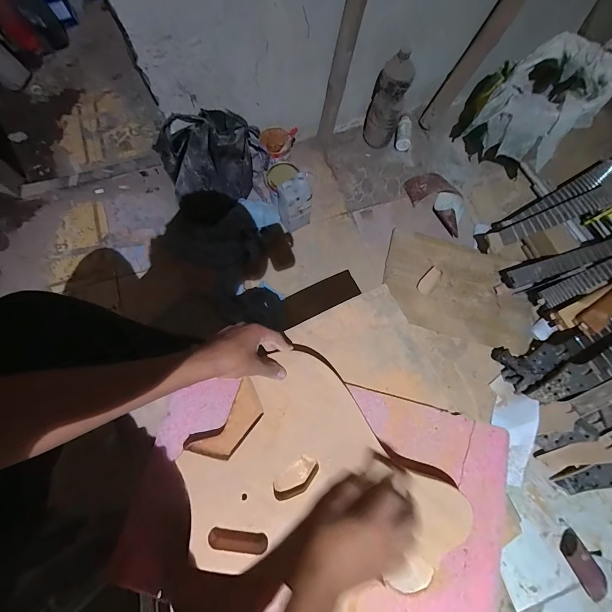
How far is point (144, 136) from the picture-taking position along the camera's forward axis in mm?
1126

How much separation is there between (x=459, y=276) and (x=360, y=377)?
0.667 m

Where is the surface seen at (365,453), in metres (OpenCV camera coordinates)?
(0.085, 0.210, 0.443)

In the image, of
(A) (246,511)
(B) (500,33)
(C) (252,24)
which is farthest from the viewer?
(B) (500,33)

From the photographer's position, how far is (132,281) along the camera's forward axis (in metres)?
0.990

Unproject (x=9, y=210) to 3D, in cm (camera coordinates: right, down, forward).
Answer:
(-96.2, -31.1, 100.8)

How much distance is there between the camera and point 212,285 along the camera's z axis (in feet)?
3.212

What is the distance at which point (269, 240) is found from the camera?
1.009m

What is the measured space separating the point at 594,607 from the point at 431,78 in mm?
1564

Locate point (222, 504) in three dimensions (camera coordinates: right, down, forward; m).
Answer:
(-0.113, 0.268, 0.420)

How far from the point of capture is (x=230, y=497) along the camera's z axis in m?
0.423

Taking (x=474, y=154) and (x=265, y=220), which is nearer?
(x=265, y=220)

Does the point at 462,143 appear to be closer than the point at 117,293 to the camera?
No

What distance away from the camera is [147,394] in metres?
0.335

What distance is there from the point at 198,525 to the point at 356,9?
1.097 meters

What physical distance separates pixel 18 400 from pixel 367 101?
1177 millimetres

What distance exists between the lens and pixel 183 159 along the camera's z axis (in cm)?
82.5

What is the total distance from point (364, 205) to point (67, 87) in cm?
120.5

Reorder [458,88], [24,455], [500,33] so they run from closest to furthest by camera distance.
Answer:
[24,455] → [500,33] → [458,88]

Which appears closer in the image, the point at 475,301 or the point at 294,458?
the point at 294,458

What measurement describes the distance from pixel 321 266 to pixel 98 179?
80.9 centimetres

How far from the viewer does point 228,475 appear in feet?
1.412

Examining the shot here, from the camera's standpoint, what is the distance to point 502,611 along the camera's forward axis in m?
0.781
